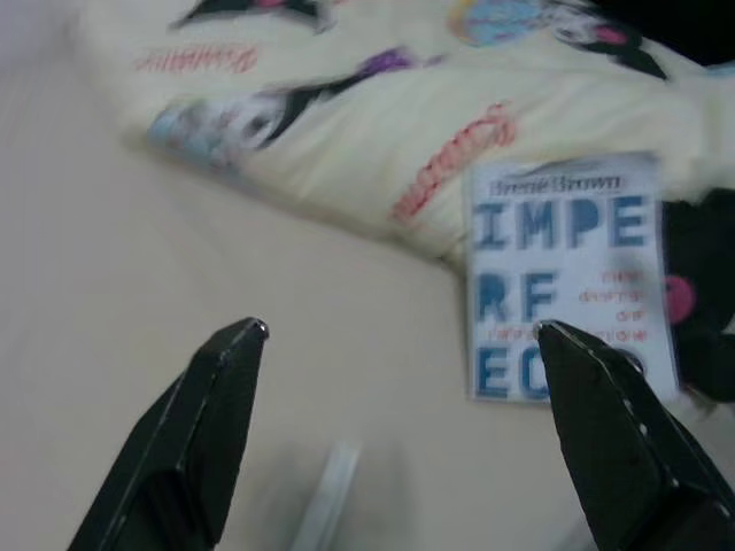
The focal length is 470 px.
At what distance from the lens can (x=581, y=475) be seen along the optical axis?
8.6cm

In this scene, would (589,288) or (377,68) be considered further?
(377,68)

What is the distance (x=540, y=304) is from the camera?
398 mm

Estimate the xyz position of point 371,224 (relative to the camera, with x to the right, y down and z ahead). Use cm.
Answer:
(0.1, -5.3, 49.8)

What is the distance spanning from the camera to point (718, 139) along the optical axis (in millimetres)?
413

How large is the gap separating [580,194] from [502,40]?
348 mm

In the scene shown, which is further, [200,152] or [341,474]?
[200,152]

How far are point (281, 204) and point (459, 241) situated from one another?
0.201 metres

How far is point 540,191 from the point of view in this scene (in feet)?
1.382

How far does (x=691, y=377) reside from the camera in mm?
372

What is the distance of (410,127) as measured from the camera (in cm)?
46.9

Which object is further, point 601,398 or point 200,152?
point 200,152

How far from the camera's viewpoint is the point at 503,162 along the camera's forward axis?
17.22 inches

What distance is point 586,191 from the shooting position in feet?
1.346

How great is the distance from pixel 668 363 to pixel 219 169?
0.491 meters

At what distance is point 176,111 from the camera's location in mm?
563

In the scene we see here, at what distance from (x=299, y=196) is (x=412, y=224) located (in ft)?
0.442

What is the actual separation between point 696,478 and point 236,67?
0.642m

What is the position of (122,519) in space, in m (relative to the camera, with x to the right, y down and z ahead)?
(-0.033, 0.032, 0.061)

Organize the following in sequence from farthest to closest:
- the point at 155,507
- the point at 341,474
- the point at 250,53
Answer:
the point at 250,53 → the point at 341,474 → the point at 155,507

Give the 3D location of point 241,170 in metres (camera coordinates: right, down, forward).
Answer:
(-0.150, -0.120, 0.541)

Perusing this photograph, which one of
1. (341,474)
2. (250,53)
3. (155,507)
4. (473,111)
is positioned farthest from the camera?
(250,53)

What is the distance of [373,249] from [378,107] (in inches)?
5.72
